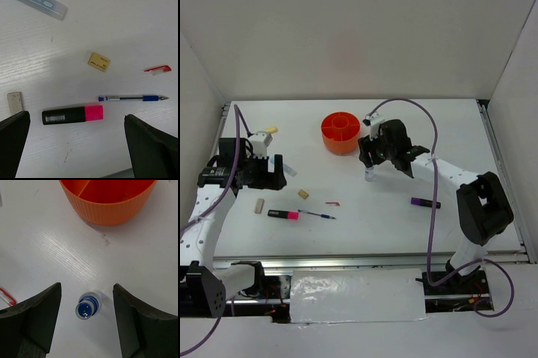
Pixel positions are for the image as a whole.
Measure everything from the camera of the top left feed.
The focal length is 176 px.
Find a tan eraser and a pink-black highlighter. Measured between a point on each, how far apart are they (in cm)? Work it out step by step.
Tan eraser: pixel (99, 61), depth: about 29.2 cm
Pink-black highlighter: pixel (72, 115), depth: about 29.8 cm
Difference in the image plane: about 10.1 cm
Depth difference = 29.8 - 29.2 = 0.6 cm
Total distance = sqrt(difference in the image plane^2 + depth difference^2) = sqrt(10.1^2 + 0.6^2) = 10.1 cm
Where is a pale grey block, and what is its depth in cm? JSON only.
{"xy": [15, 102], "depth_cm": 28.4}
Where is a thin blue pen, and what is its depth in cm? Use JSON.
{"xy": [132, 98], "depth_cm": 32.1}
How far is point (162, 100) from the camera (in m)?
0.336
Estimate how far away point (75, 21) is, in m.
0.287
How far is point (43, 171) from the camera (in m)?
0.323
